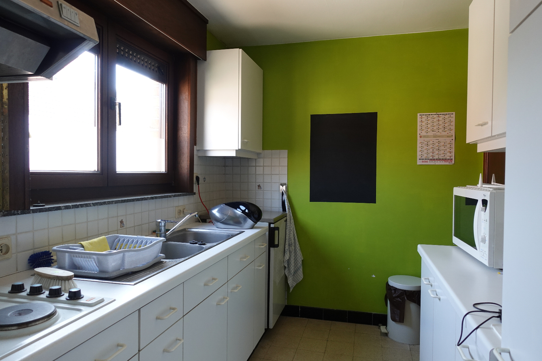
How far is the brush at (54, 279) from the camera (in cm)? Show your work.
Edges: (31, 281), (77, 286)
Real span across the view ~ 15.1 cm
Span in the image = sqrt((77 - 31)**2 + (286 - 281)**2) = 46 px
Focal length ~ 360 px
Depth = focal length * real span / span in the image = 360 * 15.1 / 46 = 118.2 cm
